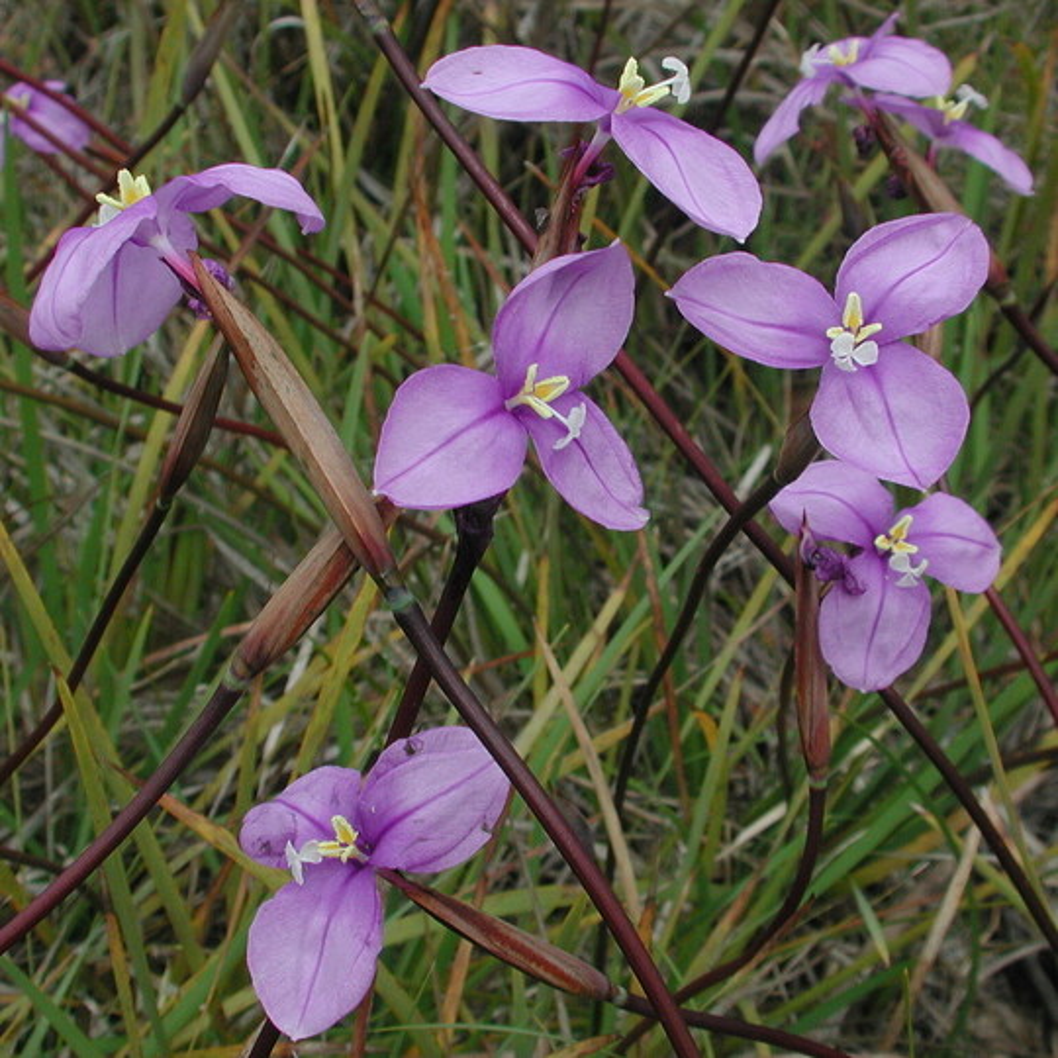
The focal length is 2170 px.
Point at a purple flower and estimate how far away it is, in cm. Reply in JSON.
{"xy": [616, 116], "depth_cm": 29.1}
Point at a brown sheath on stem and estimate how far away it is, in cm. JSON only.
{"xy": [300, 424], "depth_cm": 26.5}
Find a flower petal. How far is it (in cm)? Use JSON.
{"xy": [520, 85], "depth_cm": 28.7}
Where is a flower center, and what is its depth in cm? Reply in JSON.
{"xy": [543, 402], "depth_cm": 27.9}
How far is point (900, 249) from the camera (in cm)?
29.8
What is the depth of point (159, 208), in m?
0.30
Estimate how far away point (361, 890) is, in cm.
29.3
